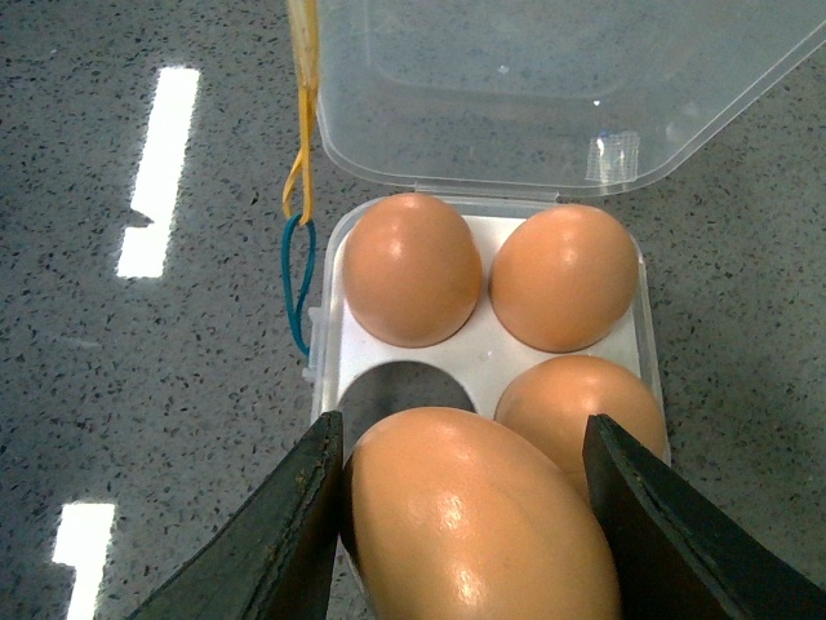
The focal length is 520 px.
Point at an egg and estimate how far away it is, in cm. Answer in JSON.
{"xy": [411, 268], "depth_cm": 13.6}
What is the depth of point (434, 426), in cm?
9.0
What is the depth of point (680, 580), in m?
0.067
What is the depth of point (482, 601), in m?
0.069
